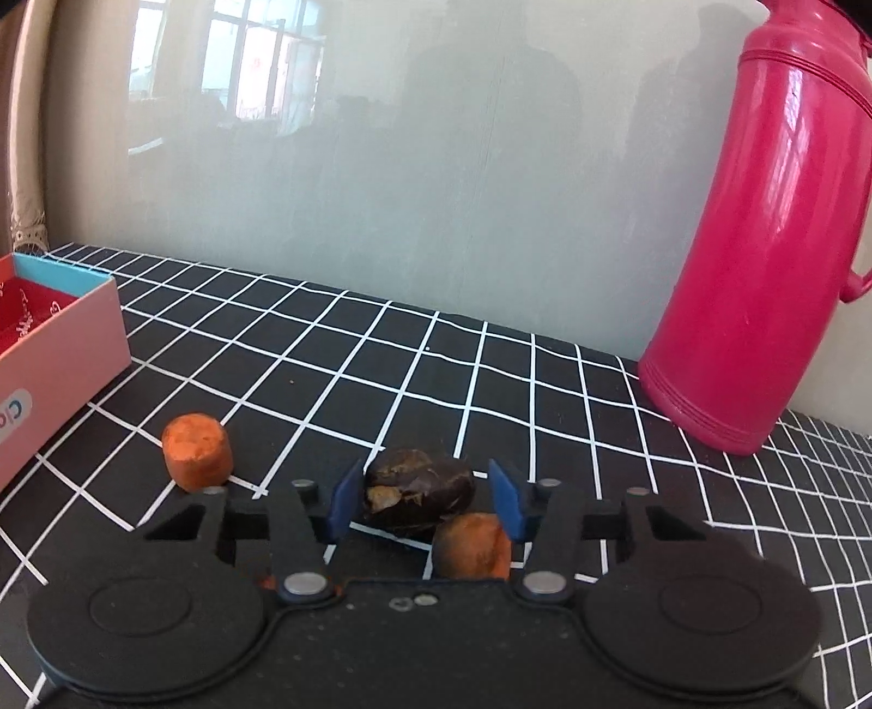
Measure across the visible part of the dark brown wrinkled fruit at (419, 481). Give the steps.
Actual size ≈ 3.2 cm
Edges: (419, 450), (419, 534)
Apparent size = 534 - 450 = 84 px
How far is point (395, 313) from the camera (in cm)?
30.8
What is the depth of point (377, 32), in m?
0.246
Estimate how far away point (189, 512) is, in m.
0.075
